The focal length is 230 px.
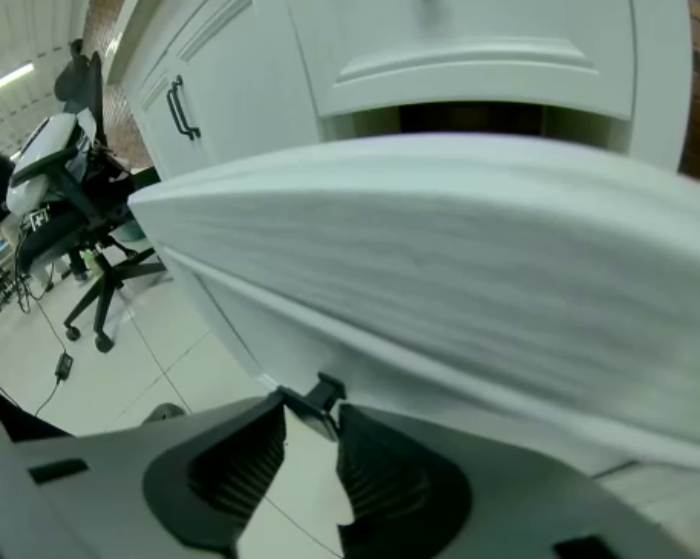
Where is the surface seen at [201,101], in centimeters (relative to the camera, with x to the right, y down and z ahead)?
(-23.5, -30.2, 28.1)

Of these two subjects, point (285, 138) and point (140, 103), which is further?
point (140, 103)

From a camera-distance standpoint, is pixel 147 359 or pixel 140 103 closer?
pixel 140 103

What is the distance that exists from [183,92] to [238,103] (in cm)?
16.5

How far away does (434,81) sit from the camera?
155 mm

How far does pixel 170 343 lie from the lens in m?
0.554

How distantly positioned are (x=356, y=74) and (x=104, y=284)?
1.117 meters

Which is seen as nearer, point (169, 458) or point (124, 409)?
point (169, 458)

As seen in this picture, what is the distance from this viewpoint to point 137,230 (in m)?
1.360

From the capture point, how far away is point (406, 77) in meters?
0.162

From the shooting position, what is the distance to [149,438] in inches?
1.70

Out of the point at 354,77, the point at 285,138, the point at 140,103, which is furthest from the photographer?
the point at 140,103

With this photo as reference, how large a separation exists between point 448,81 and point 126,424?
841 millimetres

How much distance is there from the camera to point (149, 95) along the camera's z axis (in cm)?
32.4

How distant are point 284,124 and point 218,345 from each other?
54.0 centimetres

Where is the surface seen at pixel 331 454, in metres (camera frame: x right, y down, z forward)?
(-0.022, 0.289, 0.330)

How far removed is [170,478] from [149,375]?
2.315 ft

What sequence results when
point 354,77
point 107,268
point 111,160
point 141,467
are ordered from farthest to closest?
point 107,268 > point 111,160 > point 354,77 > point 141,467

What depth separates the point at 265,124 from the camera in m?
0.263

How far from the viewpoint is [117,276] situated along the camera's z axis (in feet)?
2.273

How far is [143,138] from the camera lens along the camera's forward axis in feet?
1.463

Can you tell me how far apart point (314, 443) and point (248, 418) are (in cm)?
35.5

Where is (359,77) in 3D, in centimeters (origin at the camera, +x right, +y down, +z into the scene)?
(1.5, -18.9, 17.9)
